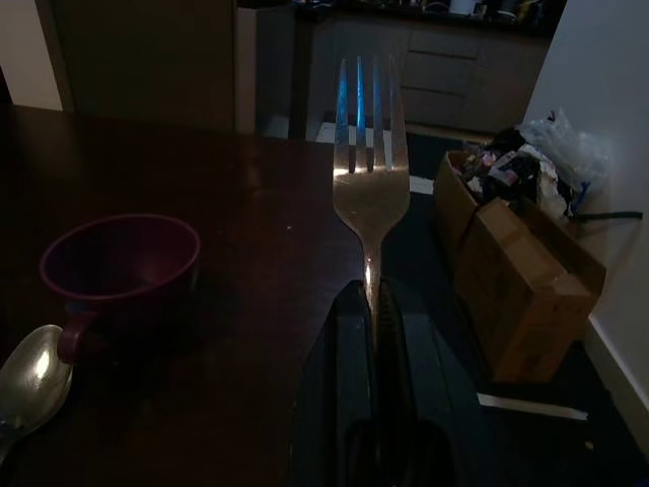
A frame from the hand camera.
depth to the fork at (369, 183):
5.0 inches
depth to the spot at (377, 129):
5.4 inches
depth to the spot at (82, 454):
8.3 inches
depth to the spot at (115, 252):
11.7 inches
depth to the spot at (594, 194):
49.4 inches
depth to the spot at (594, 462):
36.1 inches
the spot at (69, 91) range from camera:
41.5 inches
